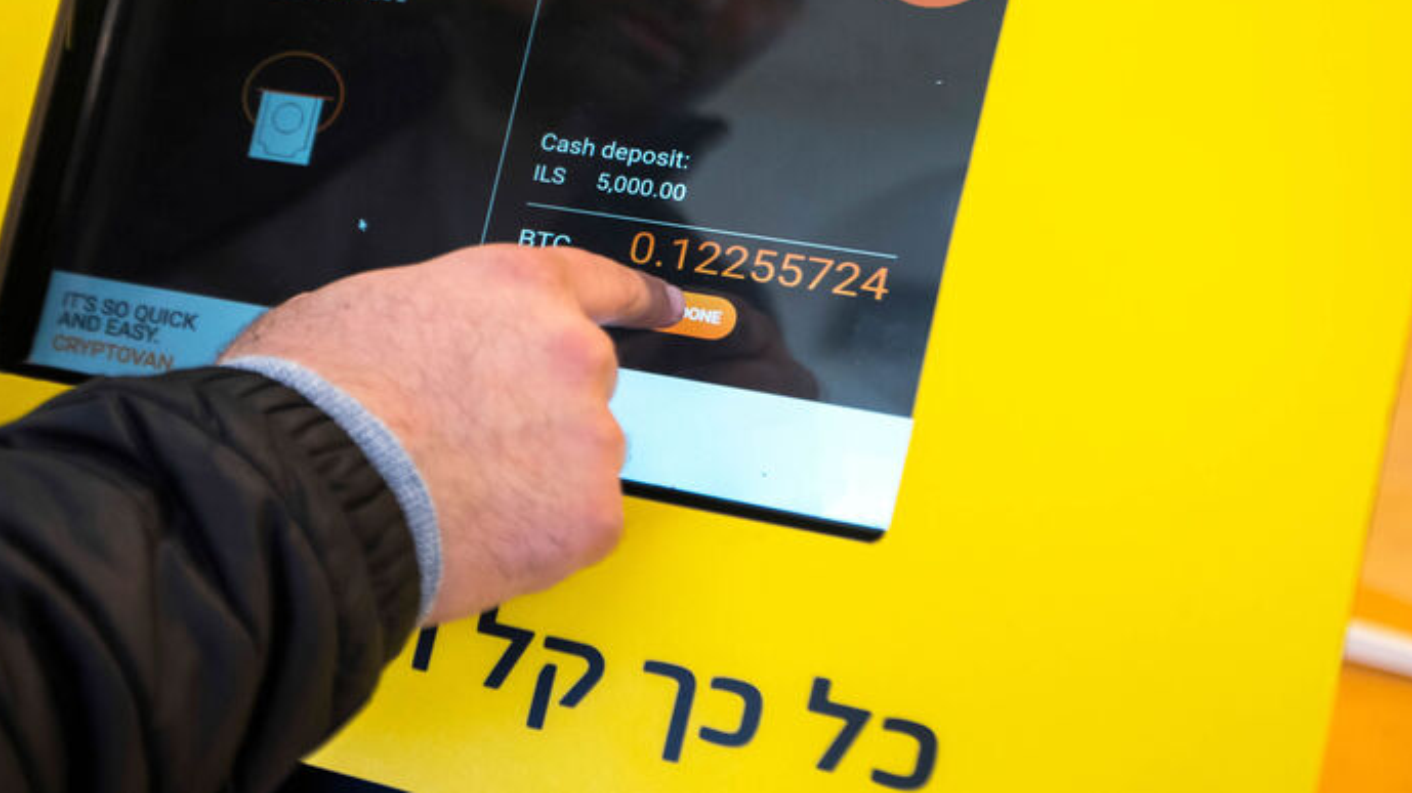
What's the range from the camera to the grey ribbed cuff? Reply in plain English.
47.0 cm or so.
